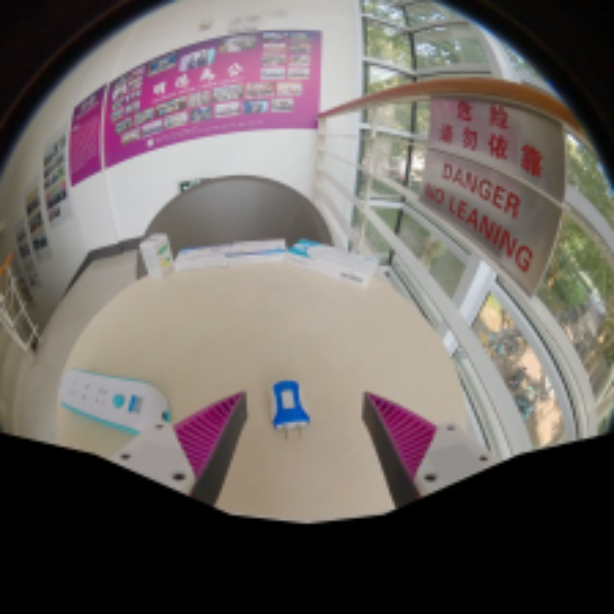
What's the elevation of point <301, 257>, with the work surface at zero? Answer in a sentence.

It's 0.019 meters up.

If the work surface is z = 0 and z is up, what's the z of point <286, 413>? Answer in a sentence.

Its height is 0.028 meters.

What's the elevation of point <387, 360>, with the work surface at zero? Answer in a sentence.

Its height is 0.000 meters.

